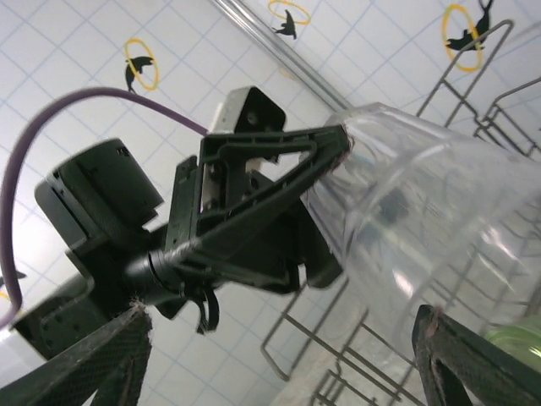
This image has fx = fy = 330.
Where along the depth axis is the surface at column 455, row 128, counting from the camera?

61.7 centimeters

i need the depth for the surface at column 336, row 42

64.2 centimeters

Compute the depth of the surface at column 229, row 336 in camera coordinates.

72.2 centimeters

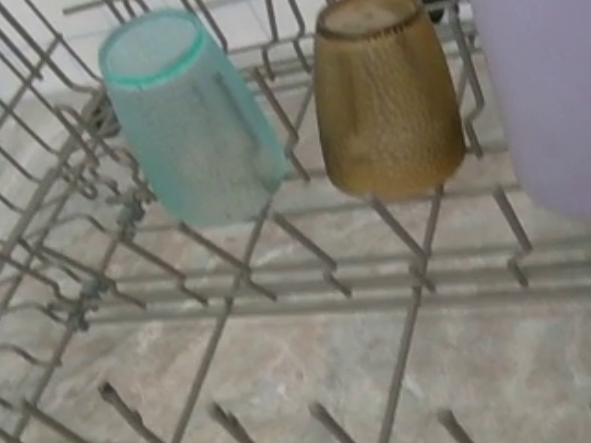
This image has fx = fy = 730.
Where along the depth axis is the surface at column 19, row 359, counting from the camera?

50.6 centimeters

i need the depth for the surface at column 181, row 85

35.8 centimeters

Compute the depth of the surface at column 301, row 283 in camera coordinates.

42.1 centimeters

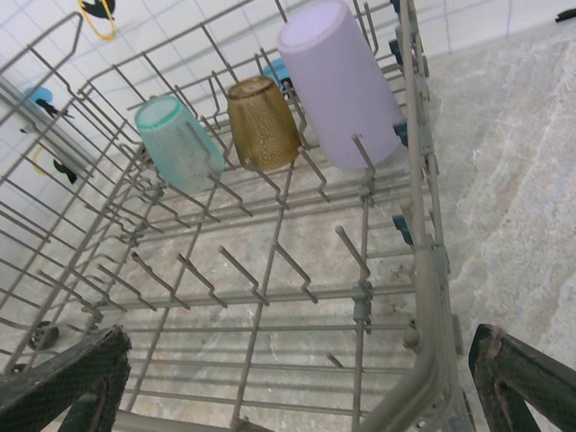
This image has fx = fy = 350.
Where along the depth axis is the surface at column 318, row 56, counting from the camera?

25.6 centimeters

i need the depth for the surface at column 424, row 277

11.8 centimeters

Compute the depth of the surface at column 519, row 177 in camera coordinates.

30.3 centimeters

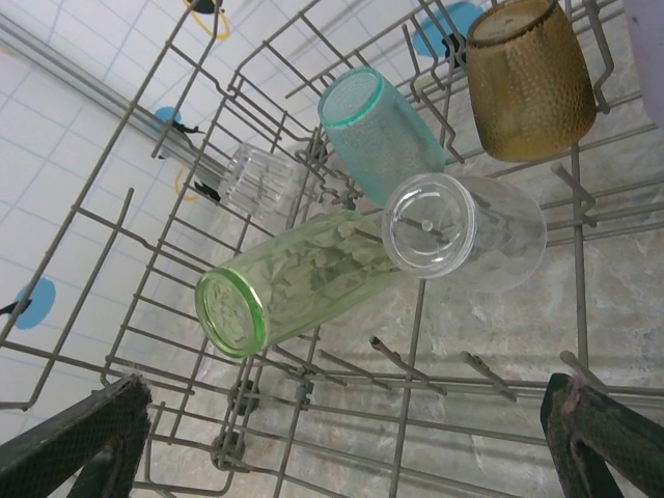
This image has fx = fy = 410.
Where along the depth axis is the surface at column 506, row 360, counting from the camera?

27.1 centimeters

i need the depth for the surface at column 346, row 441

33.2 centimeters

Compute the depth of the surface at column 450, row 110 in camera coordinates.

43.9 centimeters

